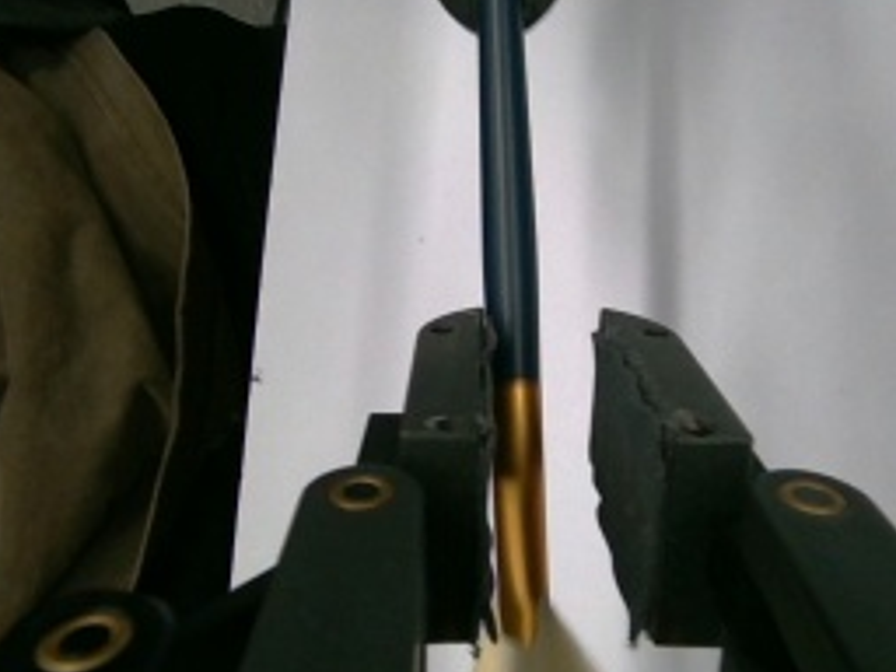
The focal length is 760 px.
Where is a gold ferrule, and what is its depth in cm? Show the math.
Location: (519, 397)
Endpoints: (515, 382), (525, 641)
Apparent span = sqrt((525 - 515)^2 + (641 - 382)^2) = 259 px
Physical span: about 2.9 cm
Distance from the camera = focal length * physical span / apparent span = 760 * 2.9 / 259 = 8.5 cm
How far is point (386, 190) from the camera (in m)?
0.215
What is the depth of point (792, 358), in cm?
19.0
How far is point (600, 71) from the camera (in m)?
0.216
